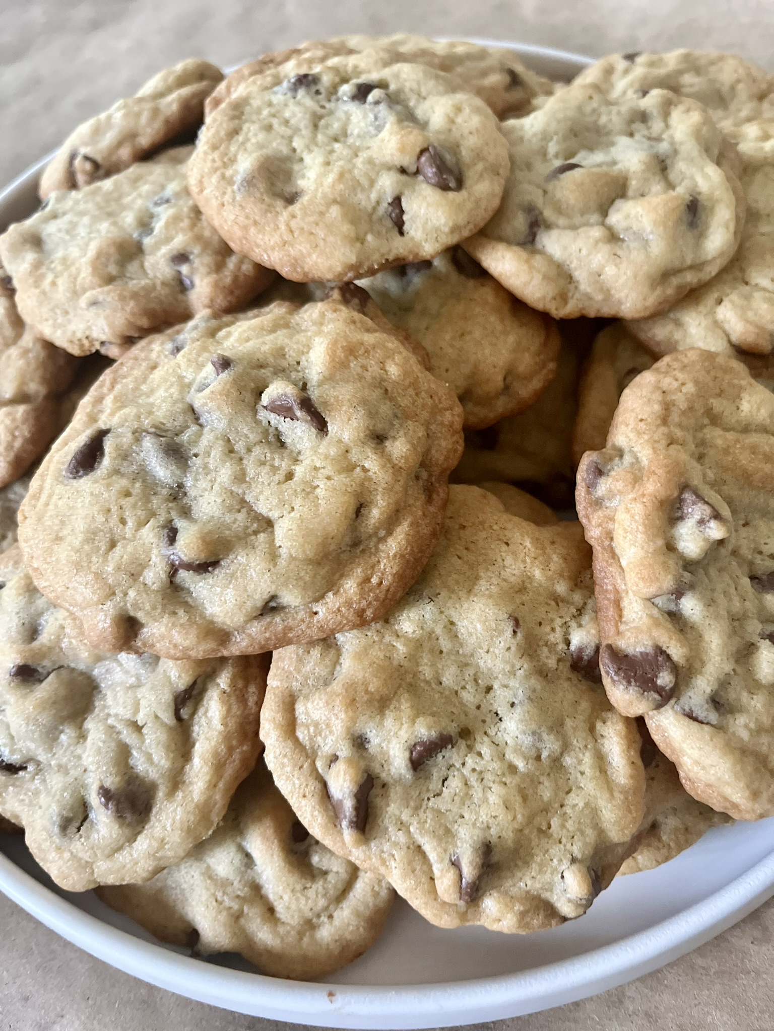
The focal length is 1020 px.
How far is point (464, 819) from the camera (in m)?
0.184
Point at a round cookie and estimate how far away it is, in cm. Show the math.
Pixel: (465, 731)
Endpoints: (459, 487), (475, 923)
Span in pixels = √((475 − 459)² + (923 − 487)²) = 436 px
Physical span ≈ 8.0 cm
Distance = focal length × physical span ÷ span in pixels = 1020 × 8.0 ÷ 436 = 18.7 cm
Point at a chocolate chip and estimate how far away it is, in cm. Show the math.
Pixel: (641, 671)
Endpoints: (599, 659), (675, 682)
Span in pixels = √((675 − 599)² + (682 − 659)²) = 79 px
Physical span ≈ 1.4 cm
Distance = focal length × physical span ÷ span in pixels = 1020 × 1.4 ÷ 79 = 18.1 cm
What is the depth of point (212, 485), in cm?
18.8
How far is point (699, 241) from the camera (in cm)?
21.5
